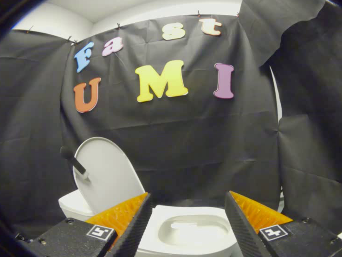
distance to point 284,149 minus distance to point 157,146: -40.6 centimetres.
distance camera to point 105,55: 116.7 centimetres.
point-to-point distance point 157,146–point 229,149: 55.3 centimetres.
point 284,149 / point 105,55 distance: 171.0 centimetres.
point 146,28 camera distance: 109.4 centimetres.
